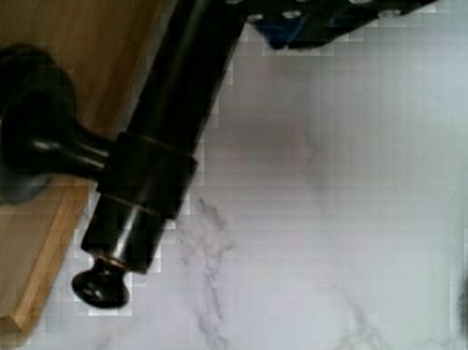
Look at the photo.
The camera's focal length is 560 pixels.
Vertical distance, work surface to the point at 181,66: 9.5cm
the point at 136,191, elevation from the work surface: 9.4cm
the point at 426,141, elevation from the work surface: 0.0cm
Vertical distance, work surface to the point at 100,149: 9.0cm
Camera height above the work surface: 23.9cm
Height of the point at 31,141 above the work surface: 9.6cm
